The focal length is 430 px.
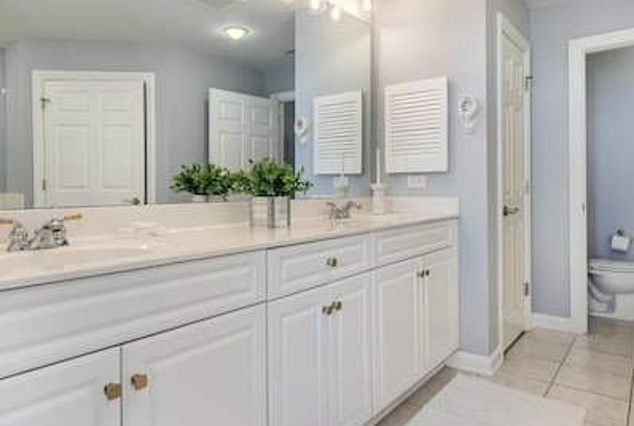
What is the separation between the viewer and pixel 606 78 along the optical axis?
12.2ft

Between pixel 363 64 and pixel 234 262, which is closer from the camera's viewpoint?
pixel 234 262

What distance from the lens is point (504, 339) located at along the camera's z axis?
2732mm

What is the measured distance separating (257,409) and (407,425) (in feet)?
3.09

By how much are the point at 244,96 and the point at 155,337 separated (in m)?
1.31

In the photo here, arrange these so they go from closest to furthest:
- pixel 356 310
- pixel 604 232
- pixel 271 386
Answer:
1. pixel 271 386
2. pixel 356 310
3. pixel 604 232

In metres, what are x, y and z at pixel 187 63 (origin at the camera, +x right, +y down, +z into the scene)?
(-0.55, -0.63, 1.74)

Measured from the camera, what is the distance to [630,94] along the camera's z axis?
3637mm

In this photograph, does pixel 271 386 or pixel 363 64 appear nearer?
pixel 271 386

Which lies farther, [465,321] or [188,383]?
[465,321]

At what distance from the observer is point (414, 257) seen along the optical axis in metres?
2.09

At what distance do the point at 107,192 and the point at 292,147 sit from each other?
40.8 inches

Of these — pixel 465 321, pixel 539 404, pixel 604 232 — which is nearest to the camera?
pixel 539 404

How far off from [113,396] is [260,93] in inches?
60.5

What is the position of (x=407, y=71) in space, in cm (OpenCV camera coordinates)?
(56, -90, 265)

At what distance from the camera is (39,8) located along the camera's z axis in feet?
4.30

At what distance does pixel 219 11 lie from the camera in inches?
72.1

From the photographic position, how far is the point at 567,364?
260 cm

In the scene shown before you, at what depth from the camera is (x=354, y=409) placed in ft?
5.57

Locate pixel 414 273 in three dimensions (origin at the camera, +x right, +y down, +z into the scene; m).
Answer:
(0.47, 0.29, 2.09)

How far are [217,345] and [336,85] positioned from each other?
1.81 meters

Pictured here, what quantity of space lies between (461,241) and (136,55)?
196cm

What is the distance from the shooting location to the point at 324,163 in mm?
2492
